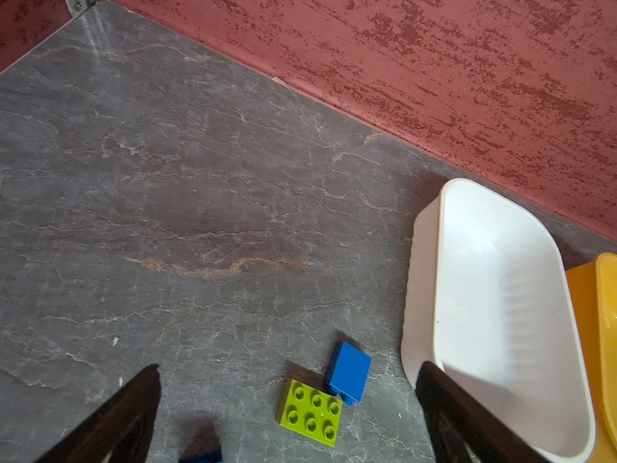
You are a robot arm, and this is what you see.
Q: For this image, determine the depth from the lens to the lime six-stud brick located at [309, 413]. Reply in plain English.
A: Measured from the camera, the lime six-stud brick located at [309, 413] is 21.5 centimetres away.
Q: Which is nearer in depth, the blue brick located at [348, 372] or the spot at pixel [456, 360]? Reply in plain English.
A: Comparing the blue brick located at [348, 372] and the spot at pixel [456, 360], the smaller distance from the camera belongs to the blue brick located at [348, 372].
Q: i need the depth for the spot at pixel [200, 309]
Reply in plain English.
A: From where the picture was taken, the spot at pixel [200, 309] is about 23.4 centimetres away.
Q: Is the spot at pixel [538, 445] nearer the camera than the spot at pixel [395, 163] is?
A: yes
